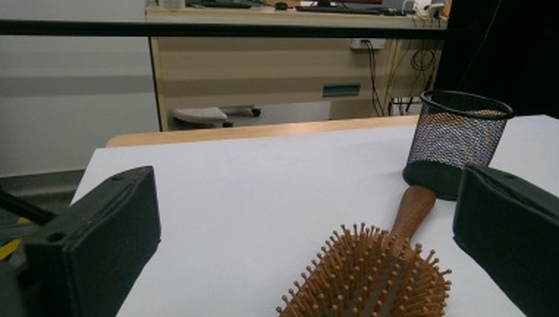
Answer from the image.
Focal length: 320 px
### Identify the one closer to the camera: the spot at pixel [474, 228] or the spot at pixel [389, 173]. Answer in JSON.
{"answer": "spot at pixel [474, 228]"}

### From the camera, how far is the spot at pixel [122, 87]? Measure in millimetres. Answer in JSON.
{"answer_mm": 1305}

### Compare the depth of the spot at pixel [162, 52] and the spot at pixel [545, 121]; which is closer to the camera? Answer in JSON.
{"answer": "spot at pixel [545, 121]"}

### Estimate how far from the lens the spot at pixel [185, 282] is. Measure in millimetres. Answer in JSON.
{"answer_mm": 229}

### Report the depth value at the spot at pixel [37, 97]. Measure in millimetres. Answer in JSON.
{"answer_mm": 1213}

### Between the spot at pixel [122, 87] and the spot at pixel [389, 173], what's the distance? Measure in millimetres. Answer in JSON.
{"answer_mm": 1245}

